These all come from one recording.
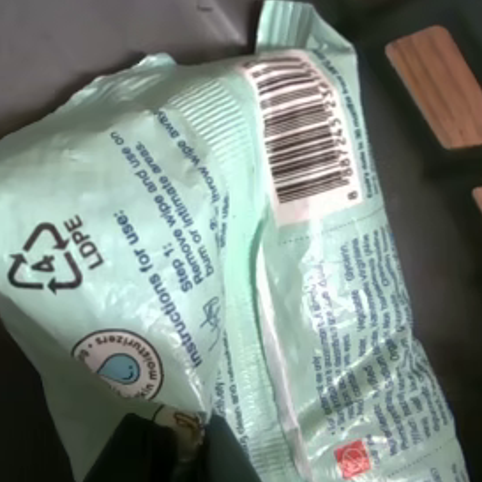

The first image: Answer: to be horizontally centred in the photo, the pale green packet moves right.
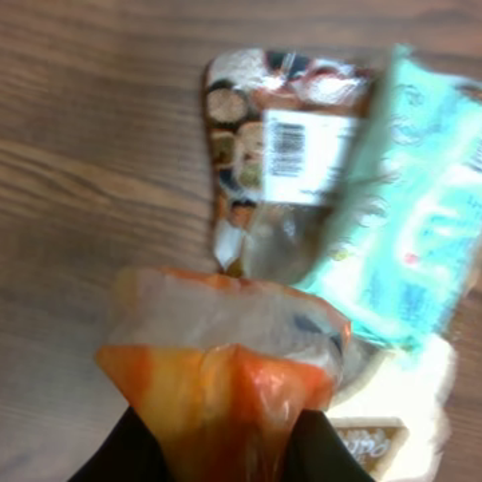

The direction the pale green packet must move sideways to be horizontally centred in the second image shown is left.
